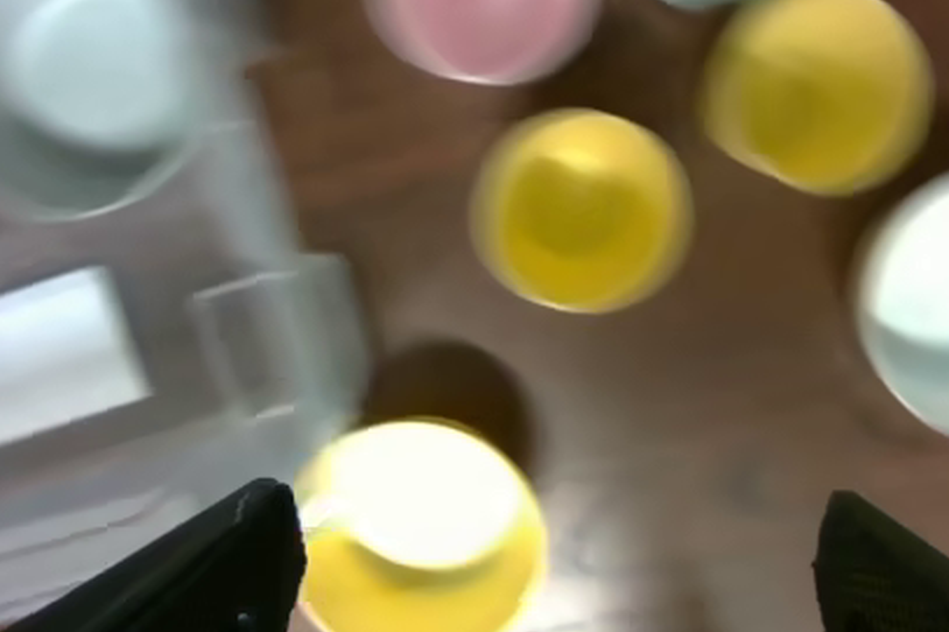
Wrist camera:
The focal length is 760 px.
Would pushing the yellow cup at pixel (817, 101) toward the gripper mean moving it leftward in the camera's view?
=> yes
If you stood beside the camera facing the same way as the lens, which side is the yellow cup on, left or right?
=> right
